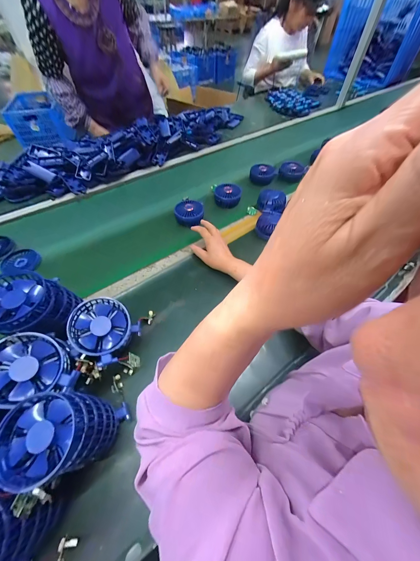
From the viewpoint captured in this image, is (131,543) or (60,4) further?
(60,4)

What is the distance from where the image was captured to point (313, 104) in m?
1.207

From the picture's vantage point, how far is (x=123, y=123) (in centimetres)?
112.2

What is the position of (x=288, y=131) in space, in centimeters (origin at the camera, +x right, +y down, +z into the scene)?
(37.6, -71.1, 105.2)

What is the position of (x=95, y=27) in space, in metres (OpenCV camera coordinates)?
(-0.416, -0.913, 0.794)

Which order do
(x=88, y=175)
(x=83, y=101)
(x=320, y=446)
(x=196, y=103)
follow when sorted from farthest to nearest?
(x=196, y=103) → (x=83, y=101) → (x=88, y=175) → (x=320, y=446)

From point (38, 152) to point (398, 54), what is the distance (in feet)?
8.074

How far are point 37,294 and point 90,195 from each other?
20.41 inches

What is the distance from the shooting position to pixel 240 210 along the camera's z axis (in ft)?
2.908

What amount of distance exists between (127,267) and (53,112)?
1.880 meters

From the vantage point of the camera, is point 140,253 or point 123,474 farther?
point 140,253

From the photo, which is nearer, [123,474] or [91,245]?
[123,474]

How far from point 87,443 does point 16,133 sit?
254.6 centimetres

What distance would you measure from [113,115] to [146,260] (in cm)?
85.4

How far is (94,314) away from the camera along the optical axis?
0.358 metres

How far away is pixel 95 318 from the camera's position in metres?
0.355

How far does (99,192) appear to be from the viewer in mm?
743

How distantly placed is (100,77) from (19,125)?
1.424 m

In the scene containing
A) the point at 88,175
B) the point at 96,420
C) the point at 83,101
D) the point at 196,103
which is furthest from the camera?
the point at 196,103

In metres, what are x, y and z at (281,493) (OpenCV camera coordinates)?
(0.053, 0.157, 0.162)

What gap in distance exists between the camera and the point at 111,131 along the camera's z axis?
44.18 inches

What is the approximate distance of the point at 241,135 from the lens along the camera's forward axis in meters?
1.036

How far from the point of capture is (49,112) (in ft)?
5.649
